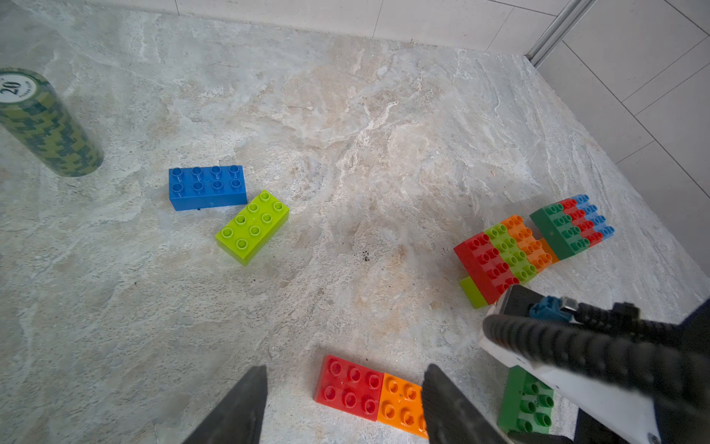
Question: How far must you still advance to be level with the blue brick at (208, 187) in inches?
Answer: 6.2 inches

Question: From the wrist cam's point of view, where is the blue brick at (208, 187) relative to the gripper's aim, horizontally and vertically in inches?
Answer: left 4.9 inches; up 0.8 inches

Question: The lime brick at (250, 230): nearer than 4 inches to the end effector's fingertips? True or false?
Answer: false

Question: Compute the distance along the gripper's forward axis from the finger tips to the glossy orange brick at (400, 413). (Unit: inches)
Answer: 1.9 inches

Question: Does the glossy orange brick at (400, 413) appear on the left or right relative to the tool tip?
Answer: right

